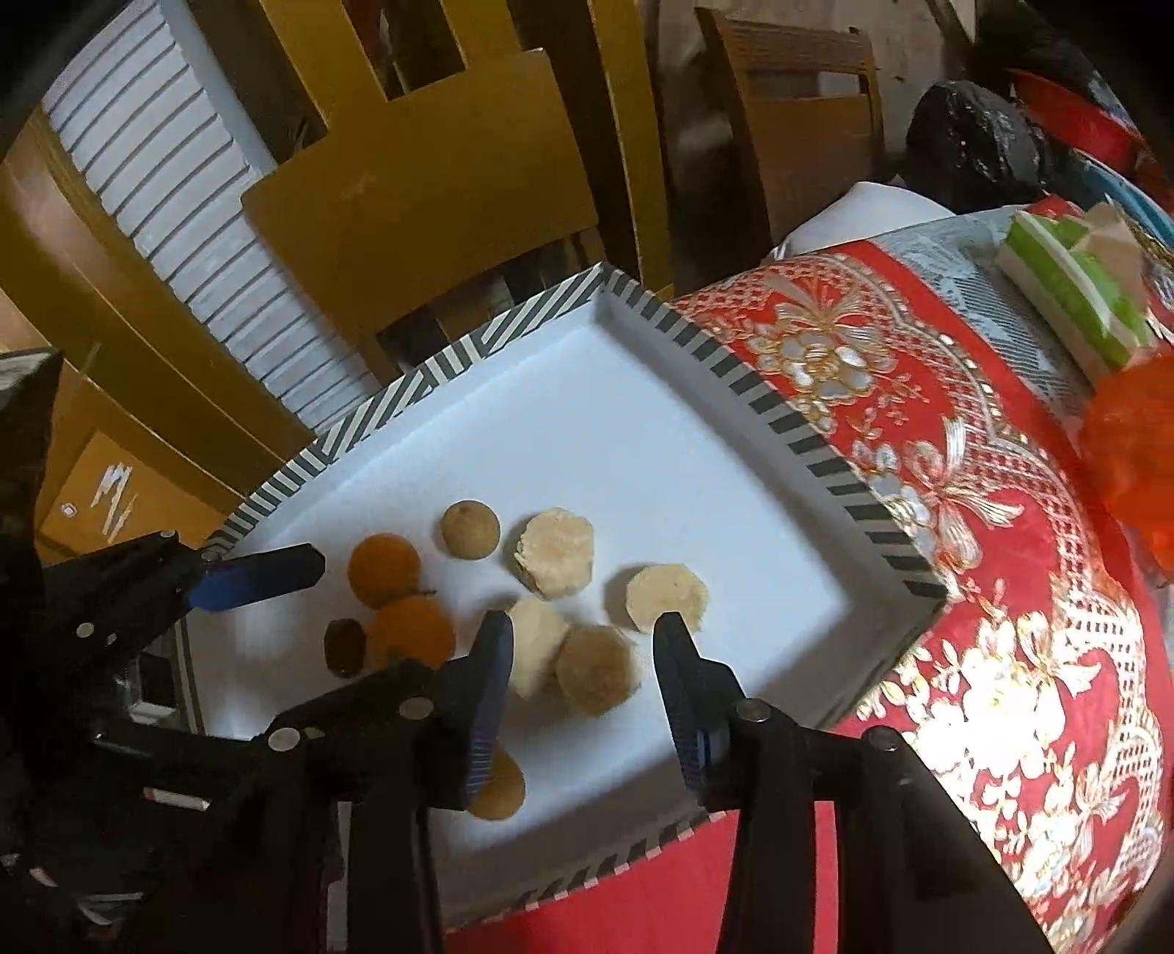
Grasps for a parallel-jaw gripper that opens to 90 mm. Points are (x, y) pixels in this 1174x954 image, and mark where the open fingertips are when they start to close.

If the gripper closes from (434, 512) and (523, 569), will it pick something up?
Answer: No

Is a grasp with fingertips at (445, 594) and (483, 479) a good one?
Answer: Yes

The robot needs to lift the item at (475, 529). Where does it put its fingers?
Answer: [[444, 577], [514, 500]]

